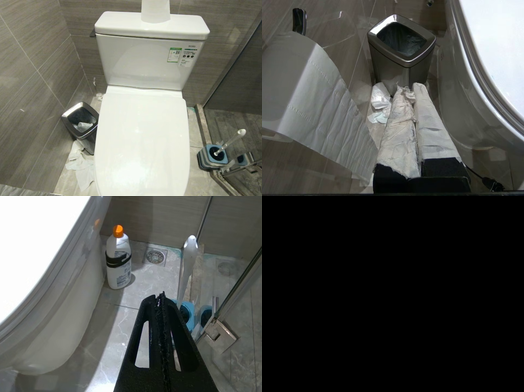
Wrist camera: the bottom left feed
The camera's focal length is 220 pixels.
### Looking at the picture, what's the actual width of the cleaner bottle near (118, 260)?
I'd say 84mm.

